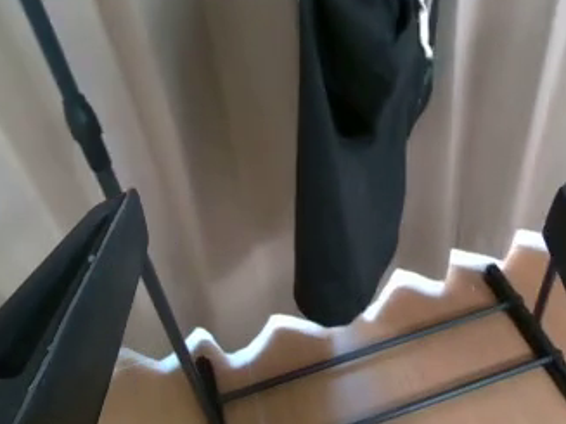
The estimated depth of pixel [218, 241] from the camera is 111 centimeters.
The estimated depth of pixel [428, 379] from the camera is 125 centimeters.
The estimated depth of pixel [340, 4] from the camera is 47 centimeters.
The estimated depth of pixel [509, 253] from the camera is 148 centimeters.
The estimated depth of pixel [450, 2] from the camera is 89 centimeters.
